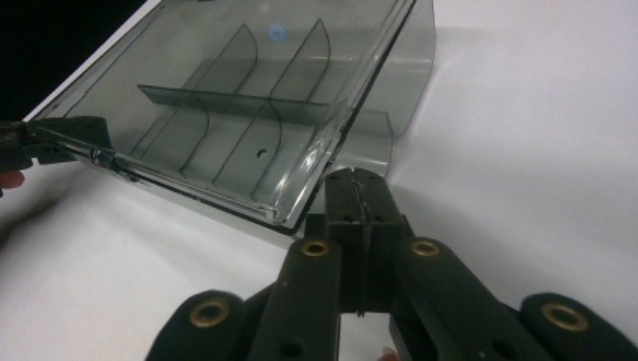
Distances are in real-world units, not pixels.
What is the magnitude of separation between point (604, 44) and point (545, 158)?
6.2cm

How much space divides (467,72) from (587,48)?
0.153ft

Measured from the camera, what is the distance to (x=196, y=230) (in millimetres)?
165

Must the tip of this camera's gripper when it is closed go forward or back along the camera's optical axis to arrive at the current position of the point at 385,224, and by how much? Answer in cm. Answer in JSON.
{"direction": "back", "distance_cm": 3.9}

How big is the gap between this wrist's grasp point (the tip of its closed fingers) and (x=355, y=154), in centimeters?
3.7

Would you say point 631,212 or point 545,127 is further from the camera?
point 545,127

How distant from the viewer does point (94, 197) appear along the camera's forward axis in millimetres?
216

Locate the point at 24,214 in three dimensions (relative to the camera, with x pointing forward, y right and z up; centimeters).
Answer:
(23.8, -21.6, -2.5)

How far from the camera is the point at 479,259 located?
110 millimetres

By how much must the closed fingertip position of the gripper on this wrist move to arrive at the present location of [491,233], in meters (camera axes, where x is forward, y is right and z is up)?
(0.000, 0.051, -0.012)

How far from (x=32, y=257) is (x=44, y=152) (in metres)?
0.07

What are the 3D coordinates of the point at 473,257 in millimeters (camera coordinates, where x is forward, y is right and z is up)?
(111, 53, -26)

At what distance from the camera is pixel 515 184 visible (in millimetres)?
118

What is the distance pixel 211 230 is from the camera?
161 millimetres

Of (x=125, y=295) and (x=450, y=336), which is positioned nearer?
(x=450, y=336)

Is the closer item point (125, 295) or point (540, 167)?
point (540, 167)

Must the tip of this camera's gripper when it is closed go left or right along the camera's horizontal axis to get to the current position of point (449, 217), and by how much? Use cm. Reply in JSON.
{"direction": "right", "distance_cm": 4.0}

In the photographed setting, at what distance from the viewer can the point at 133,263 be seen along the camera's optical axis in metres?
0.17

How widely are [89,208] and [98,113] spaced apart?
0.06 m

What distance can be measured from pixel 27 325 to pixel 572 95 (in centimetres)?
28.4

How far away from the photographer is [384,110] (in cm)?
14.1

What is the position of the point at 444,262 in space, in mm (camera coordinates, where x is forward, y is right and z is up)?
(65, 25, -16)

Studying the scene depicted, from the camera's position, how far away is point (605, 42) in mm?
135

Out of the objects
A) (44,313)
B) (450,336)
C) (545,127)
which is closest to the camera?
(450,336)

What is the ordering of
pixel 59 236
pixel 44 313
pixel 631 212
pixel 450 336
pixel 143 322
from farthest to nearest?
pixel 59 236
pixel 44 313
pixel 143 322
pixel 631 212
pixel 450 336

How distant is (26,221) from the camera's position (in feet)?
0.76

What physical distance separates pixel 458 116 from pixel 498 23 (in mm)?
63
